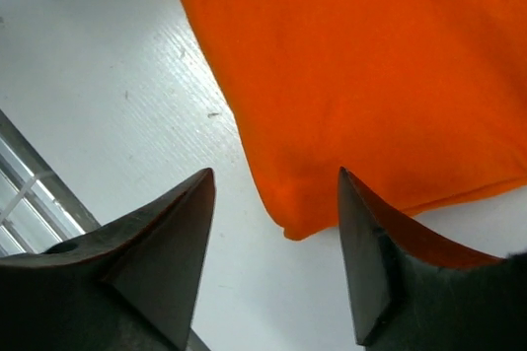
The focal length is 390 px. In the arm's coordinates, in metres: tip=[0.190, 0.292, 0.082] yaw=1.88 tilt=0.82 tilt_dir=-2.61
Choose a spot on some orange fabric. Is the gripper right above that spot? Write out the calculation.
Orange fabric: at (404, 40)
Where the gripper would land: (306, 155)
Error right in the image ≈ 0.050 m
Error up in the image ≈ 0.060 m
Image right, in the arm's axes = (cos(yaw), sin(yaw)) = (cos(1.88), sin(1.88)) = (-0.304, 0.953)
Image up, in the arm's axes = (-sin(yaw), cos(yaw)) = (-0.953, -0.304)
Move = error right × image right + error up × image up = 0.050 × (-0.304, 0.953) + 0.060 × (-0.953, -0.304) = (-0.072, 0.029) m
Goal = tip + move = (0.190, 0.292) + (-0.072, 0.029) = (0.118, 0.321) m
Length of the move = √((-0.072)² + 0.029²) = 0.078 m
Lined up (within 0.02 m)? 0.078 ≥ 0.02, so no
